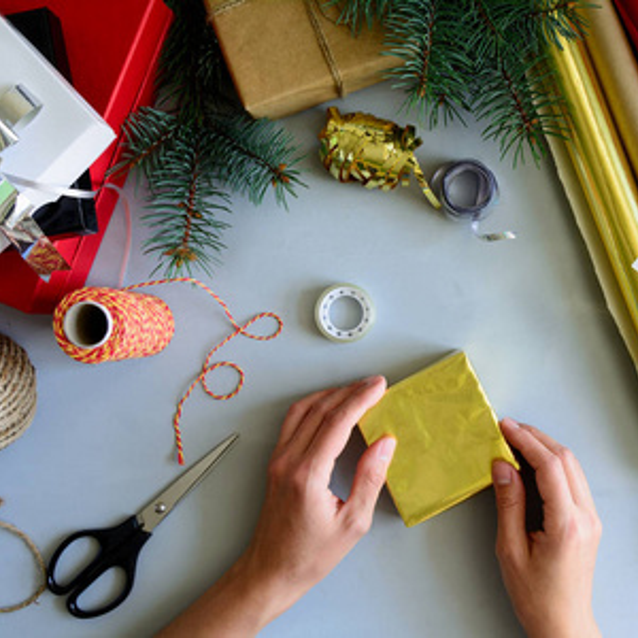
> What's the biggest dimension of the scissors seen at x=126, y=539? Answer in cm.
16.3 cm
